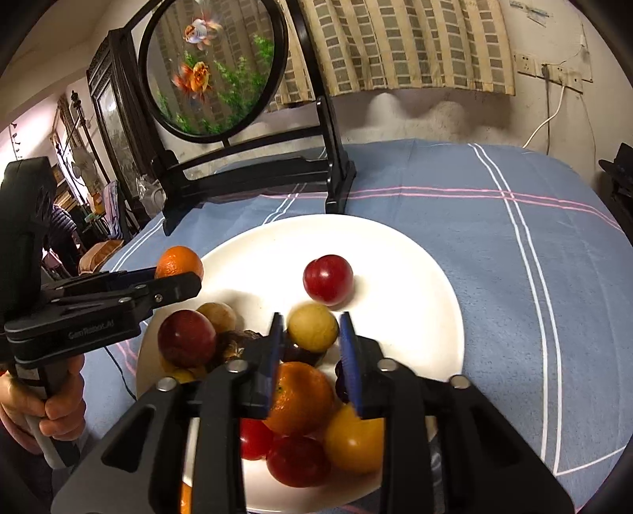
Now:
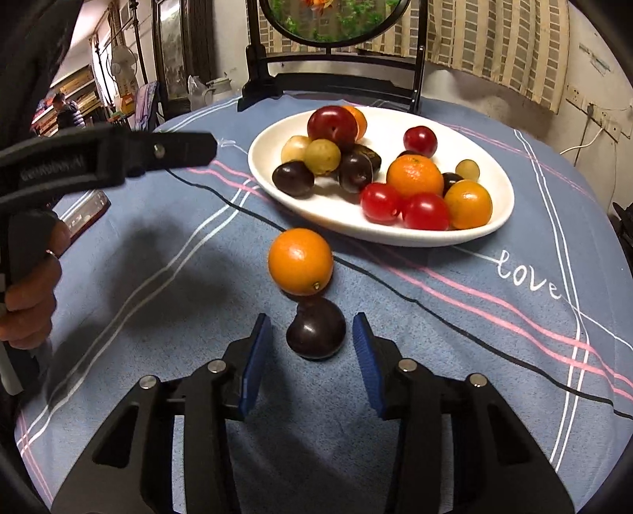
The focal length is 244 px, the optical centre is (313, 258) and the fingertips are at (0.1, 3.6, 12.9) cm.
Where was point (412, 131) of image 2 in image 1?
[311, 268]
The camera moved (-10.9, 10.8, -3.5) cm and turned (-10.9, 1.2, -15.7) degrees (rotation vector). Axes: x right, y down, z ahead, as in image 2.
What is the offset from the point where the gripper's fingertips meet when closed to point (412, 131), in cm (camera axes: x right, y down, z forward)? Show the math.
In image 1: (311, 268)
Lens distortion: too large to triangulate
Depth: about 21.5 cm
Right of the camera: about 10.3 cm
Down from the camera: about -13.3 cm
Offset = (right, down, depth) - fingertips = (10.3, -13.3, 21.5) - (0.1, 3.6, 12.9) = (10.2, -16.9, 8.6) cm
Would closing now pinch that exact spot? no
